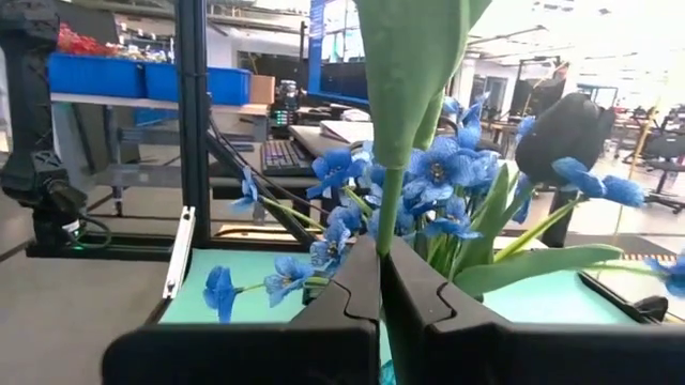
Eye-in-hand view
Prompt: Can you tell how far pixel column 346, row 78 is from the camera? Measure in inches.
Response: Approx. 45.2 inches.

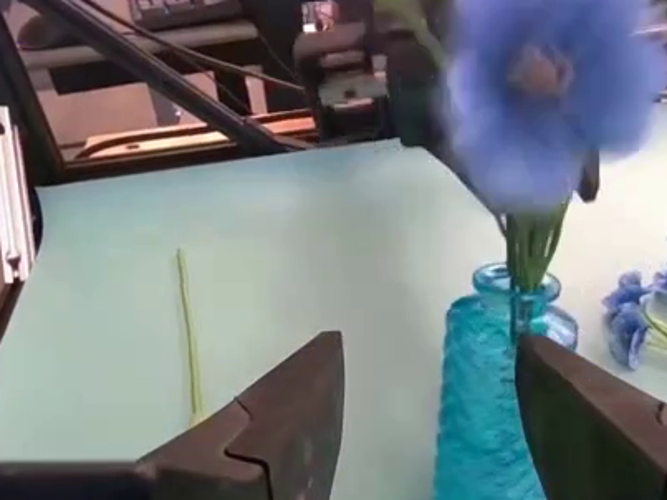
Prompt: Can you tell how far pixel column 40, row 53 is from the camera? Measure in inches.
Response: Approx. 29.4 inches.

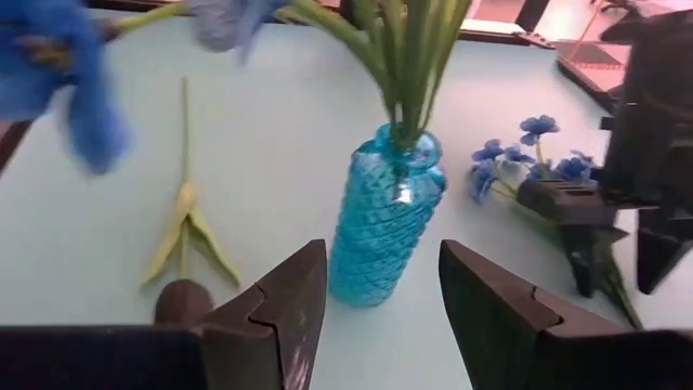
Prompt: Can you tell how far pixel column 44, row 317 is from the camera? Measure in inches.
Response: Approx. 8.4 inches.

